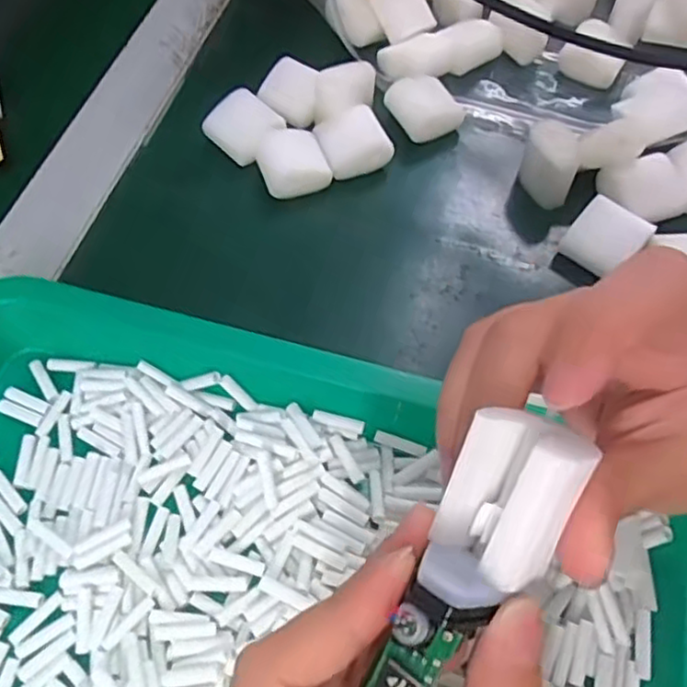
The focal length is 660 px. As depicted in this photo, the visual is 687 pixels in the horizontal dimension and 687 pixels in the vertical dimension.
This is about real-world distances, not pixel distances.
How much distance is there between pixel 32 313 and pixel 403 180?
0.207m

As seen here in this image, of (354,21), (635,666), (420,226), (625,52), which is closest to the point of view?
(635,666)

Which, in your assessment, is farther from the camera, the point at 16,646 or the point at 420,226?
the point at 420,226

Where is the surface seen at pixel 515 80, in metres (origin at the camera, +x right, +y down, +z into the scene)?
(0.110, -0.167, 0.413)

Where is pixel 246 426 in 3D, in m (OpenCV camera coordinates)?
(-0.043, 0.036, 0.289)

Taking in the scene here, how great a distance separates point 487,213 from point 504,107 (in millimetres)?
87

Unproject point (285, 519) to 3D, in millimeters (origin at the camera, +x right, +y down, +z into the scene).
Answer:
(-24, 71, 271)

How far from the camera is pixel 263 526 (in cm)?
27.0

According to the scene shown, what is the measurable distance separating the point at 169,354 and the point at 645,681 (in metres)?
0.222

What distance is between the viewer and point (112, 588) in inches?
10.16

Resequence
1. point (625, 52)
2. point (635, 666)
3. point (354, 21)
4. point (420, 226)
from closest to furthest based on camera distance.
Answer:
point (635, 666) → point (625, 52) → point (420, 226) → point (354, 21)

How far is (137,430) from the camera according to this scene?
28.7cm

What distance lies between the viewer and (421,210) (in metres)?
0.361

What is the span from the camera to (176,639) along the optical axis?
0.249 m

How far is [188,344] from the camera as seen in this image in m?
0.290

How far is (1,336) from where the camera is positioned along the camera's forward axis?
30.2 centimetres

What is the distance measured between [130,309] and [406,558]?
0.188m

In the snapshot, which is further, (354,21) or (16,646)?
(354,21)

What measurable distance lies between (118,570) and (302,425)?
9.1 centimetres

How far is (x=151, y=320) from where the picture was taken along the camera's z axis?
0.956 feet

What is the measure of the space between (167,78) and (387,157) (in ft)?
0.517

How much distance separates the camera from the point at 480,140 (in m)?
0.388

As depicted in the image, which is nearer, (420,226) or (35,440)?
(35,440)
